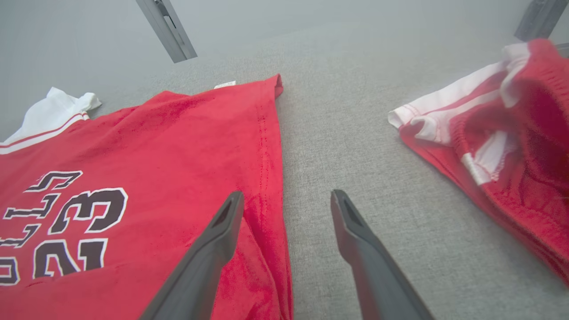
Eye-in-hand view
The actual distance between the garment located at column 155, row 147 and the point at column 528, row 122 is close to 28.8 centimeters.
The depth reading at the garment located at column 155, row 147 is 21.7 centimeters.
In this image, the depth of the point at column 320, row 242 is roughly 14.4 centimeters.
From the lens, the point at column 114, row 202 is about 18.7 centimeters away.
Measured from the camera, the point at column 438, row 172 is 15.5 centimeters away.
